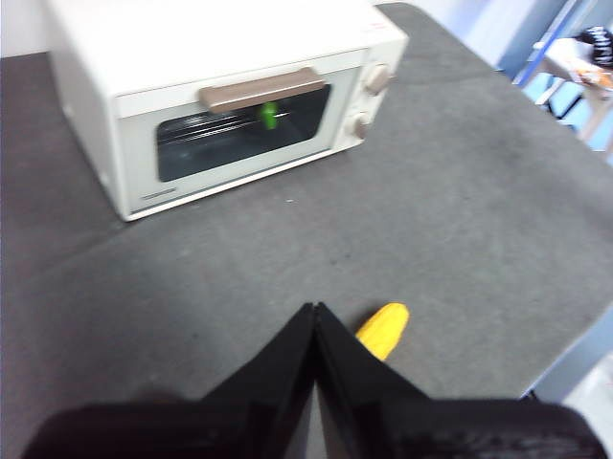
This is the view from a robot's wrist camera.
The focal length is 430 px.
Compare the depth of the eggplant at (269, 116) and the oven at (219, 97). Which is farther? the eggplant
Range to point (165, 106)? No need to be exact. 40 centimeters
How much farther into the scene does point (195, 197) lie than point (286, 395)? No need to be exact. 46 centimeters
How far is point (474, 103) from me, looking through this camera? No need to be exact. 88 centimeters
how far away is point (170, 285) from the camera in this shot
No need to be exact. 50 centimeters
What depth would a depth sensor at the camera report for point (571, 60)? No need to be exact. 181 centimeters
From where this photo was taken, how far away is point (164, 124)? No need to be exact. 42 centimeters
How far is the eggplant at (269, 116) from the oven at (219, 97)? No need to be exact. 12 centimeters
